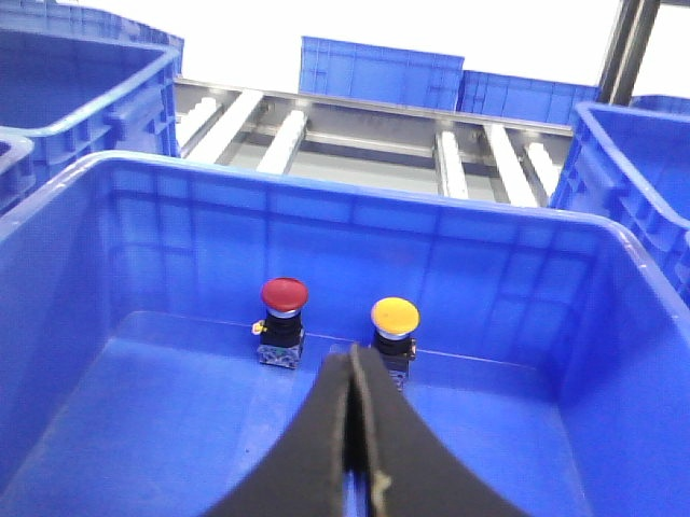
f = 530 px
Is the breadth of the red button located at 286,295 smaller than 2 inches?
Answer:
Yes
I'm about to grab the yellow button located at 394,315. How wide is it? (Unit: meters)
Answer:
Approximately 0.037 meters
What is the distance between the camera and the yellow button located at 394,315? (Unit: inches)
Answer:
Approximately 16.0 inches
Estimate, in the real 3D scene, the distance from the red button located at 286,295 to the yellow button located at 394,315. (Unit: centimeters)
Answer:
Approximately 8.5 centimeters
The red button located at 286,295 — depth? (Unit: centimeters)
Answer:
Approximately 41.4 centimeters
